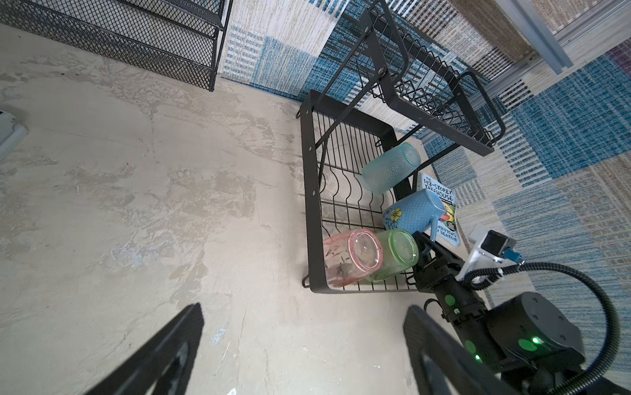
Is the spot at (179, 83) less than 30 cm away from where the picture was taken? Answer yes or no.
No
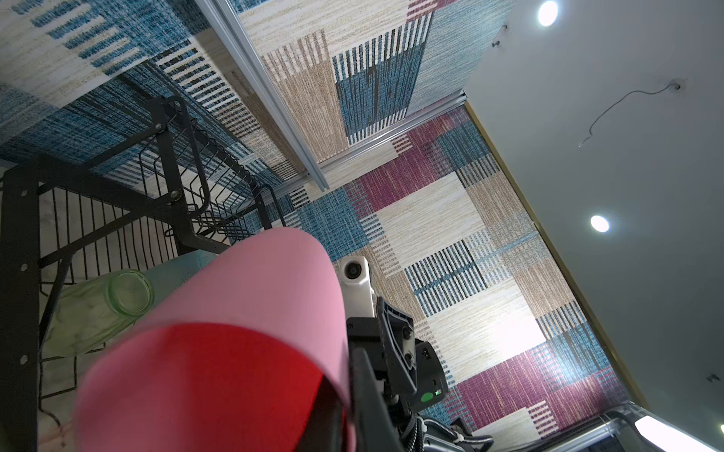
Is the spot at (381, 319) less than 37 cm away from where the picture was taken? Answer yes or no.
Yes
